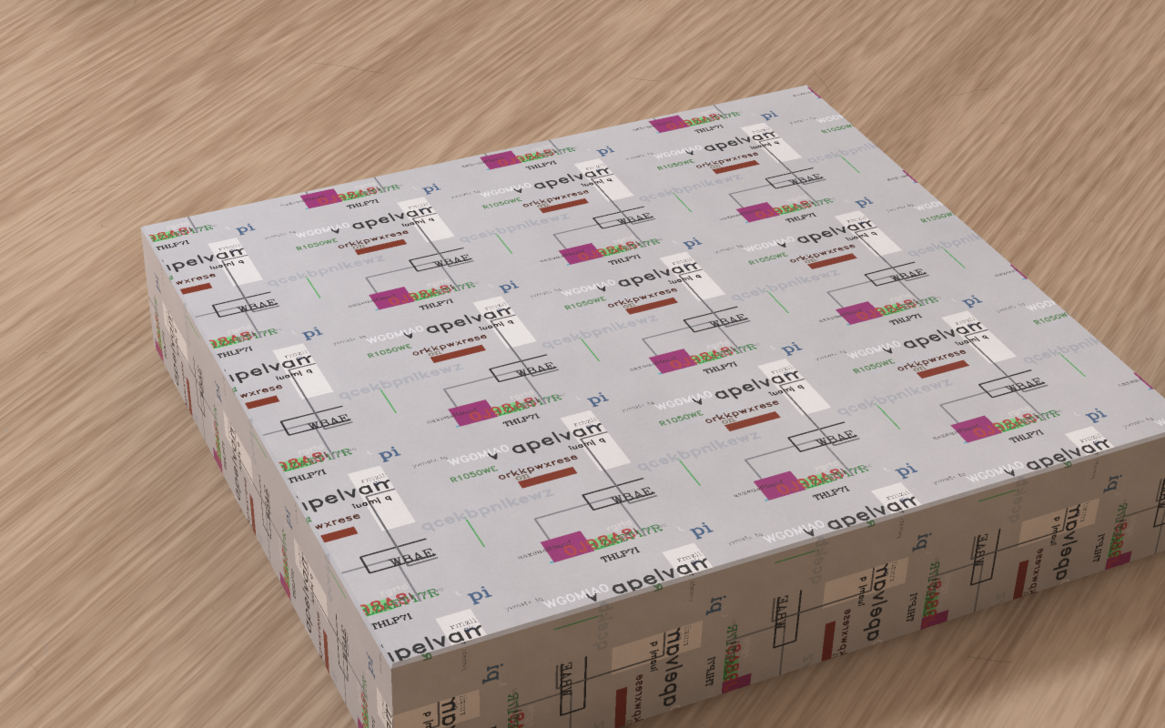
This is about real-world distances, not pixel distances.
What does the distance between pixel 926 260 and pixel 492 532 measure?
0.170 metres

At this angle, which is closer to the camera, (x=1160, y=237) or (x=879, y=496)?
(x=879, y=496)

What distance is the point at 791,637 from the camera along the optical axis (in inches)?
20.77

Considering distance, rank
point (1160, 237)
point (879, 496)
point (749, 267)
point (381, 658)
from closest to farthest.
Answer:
1. point (381, 658)
2. point (879, 496)
3. point (749, 267)
4. point (1160, 237)

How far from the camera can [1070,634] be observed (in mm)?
549

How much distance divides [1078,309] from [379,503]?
0.843 ft

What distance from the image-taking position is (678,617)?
1.659 feet

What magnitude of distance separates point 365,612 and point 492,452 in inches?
2.56

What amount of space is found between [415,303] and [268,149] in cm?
17.2

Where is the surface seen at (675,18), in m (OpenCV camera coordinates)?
(0.036, -0.132, 0.827)

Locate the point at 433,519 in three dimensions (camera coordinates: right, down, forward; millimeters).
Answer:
(-35, 37, 515)

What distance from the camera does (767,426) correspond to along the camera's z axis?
0.547 meters

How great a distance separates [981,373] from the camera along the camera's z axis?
0.568 metres

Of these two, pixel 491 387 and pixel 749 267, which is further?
pixel 749 267

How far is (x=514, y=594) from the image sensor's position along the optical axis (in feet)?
1.618

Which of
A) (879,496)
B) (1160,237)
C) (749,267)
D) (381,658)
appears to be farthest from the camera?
(1160,237)

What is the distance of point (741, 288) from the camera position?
59.9cm

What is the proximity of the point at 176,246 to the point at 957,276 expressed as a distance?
0.720 feet

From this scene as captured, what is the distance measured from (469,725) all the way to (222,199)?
0.895 feet

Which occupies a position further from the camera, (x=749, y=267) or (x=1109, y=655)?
(x=749, y=267)

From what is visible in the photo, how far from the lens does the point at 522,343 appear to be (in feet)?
1.885

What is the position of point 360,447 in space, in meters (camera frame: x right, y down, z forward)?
(-0.055, 0.021, 0.537)

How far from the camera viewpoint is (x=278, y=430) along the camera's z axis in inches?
21.31
